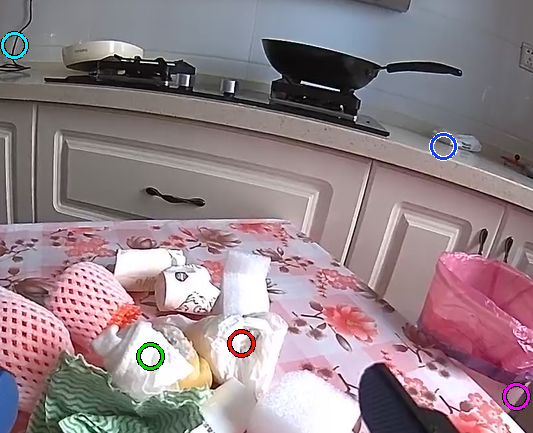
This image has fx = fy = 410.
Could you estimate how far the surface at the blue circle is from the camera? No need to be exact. About 95 cm
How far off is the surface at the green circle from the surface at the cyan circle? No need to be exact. About 165 cm
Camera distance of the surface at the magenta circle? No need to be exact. About 48 cm
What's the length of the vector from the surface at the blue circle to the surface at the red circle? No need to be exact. About 82 cm
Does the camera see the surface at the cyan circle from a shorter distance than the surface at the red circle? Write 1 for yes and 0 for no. 0
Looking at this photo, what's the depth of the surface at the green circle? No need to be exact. About 24 cm
